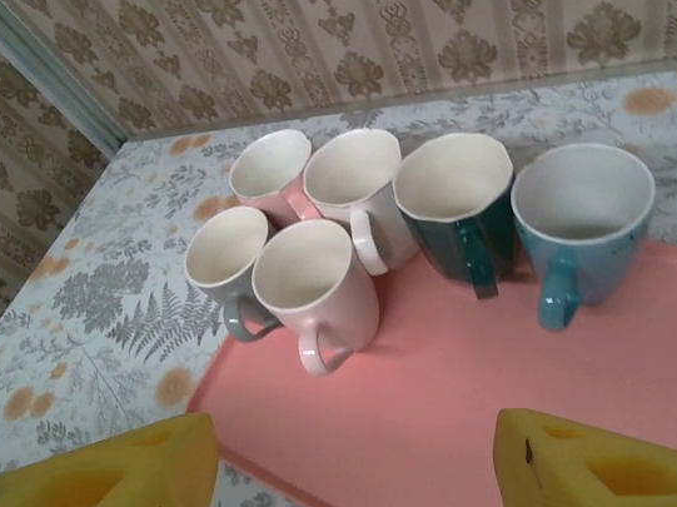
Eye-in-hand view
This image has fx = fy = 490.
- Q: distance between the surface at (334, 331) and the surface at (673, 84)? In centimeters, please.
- About 39.8 cm
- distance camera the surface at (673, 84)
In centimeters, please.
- About 45.0 cm
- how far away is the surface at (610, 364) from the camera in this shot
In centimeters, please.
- About 33.0 cm
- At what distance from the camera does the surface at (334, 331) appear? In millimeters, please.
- About 360 mm
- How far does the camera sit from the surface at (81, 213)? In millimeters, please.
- About 750 mm
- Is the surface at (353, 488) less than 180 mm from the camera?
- No
